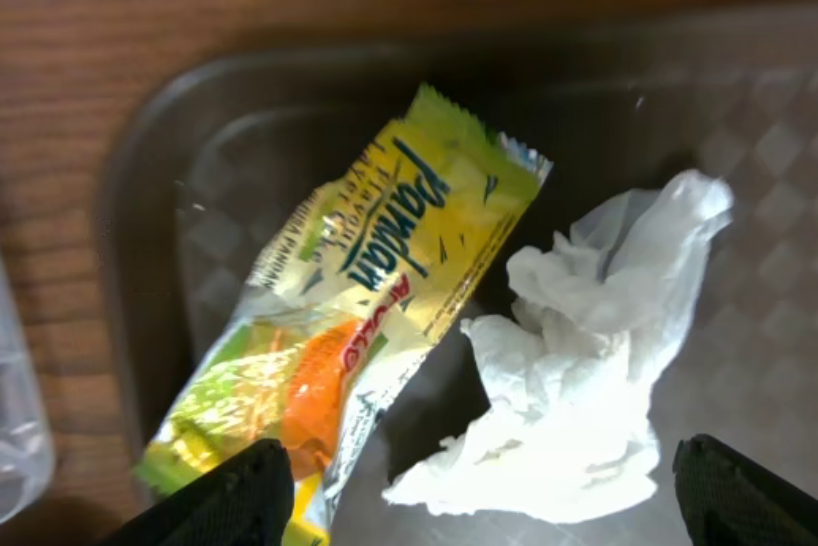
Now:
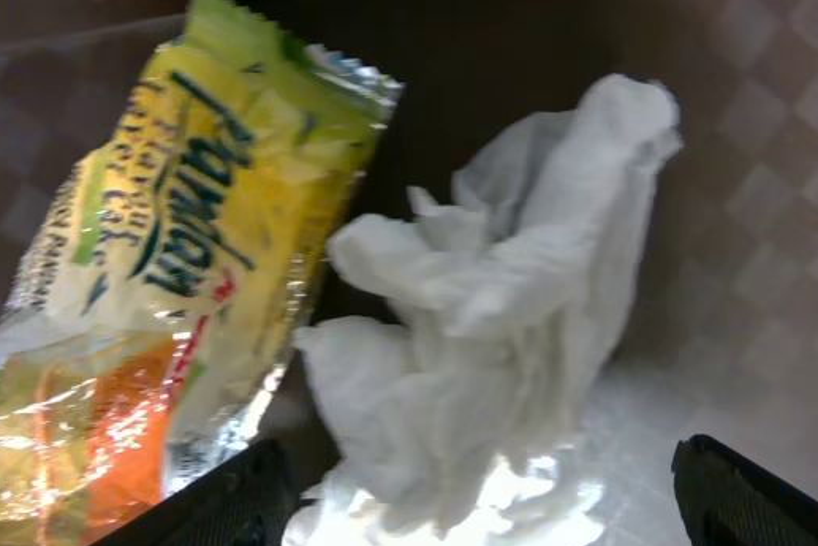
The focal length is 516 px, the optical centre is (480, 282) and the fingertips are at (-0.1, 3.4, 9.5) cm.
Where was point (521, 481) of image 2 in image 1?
[602, 448]
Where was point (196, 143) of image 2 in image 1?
[403, 186]
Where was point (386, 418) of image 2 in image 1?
[527, 384]
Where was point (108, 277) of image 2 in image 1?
[323, 271]
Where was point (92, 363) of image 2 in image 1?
[308, 329]
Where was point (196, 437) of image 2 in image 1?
[370, 392]
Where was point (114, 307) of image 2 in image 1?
[326, 292]
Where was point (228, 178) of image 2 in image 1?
[420, 212]
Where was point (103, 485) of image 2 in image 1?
[291, 421]
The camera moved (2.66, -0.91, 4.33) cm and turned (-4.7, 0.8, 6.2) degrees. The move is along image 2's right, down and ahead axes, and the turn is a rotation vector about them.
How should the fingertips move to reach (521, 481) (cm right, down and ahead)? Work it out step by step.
Match in image 1: (602, 448)
Lens distortion: small
Corrected for the turn = (602, 448) rotated by (4.7, -0.8, -6.2) degrees = (606, 389)
Parallax in y = 389 − 481 = -92 px
Pixels from centre = 389 − 282 = 107 px
Depth = (focal length × move down − pixels from centre × move ahead) ÷ parallax = (516 × (-0.91) − 107 × 4.33) ÷ (-92) = (-469.56 − 463.31) ÷ (-92) = -932.87 ÷ (-92) = 10.1 cm
Right of the camera = (x − centre x) × depth ÷ focal length = (521 − 480) × 10.1 ÷ 516 = 0.8 cm
Down from the camera = (y − centre y) × depth ÷ focal length = (481 − 282) × 10.1 ÷ 516 = 3.9 cm
Offset = (right, down, depth) − fingertips = (0.8, 3.9, 10.1) − (-0.1, 3.4, 9.5) = (0.9, 0.5, 0.6) cm
Between the fingers? yes
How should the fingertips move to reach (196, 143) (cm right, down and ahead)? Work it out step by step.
Match in image 1: (403, 186)
Lens distortion: small
Corrected for the turn = (403, 186) rotated by (4.7, -0.8, -6.2) degrees = (382, 151)
Parallax in x = 382 − 196 = 186 px
Pixels from centre = 382 − 480 = -98 px
Depth = (focal length × move right − pixels from centre × move ahead) ÷ parallax = (516 × 2.66 − (-98) × 4.33) ÷ 186 = (1372.56 − (-424.34)) ÷ 186 = 1796.9 ÷ 186 = 9.7 cm
Right of the camera = (x − centre x) × depth ÷ focal length = (196 − 480) × 9.7 ÷ 516 = -5.3 cm
Down from the camera = (y − centre y) × depth ÷ focal length = (143 − 282) × 9.7 ÷ 516 = -2.6 cm
Offset = (right, down, depth) − fingertips = (-5.3, -2.6, 9.7) − (-0.1, 3.4, 9.5) = (-5.2, -6.0, 0.2) cm
Between the fingers? no
